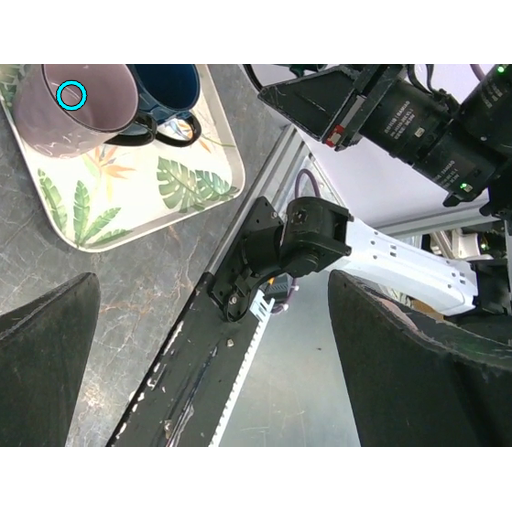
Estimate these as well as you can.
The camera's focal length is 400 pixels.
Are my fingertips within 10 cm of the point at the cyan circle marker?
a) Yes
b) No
b)
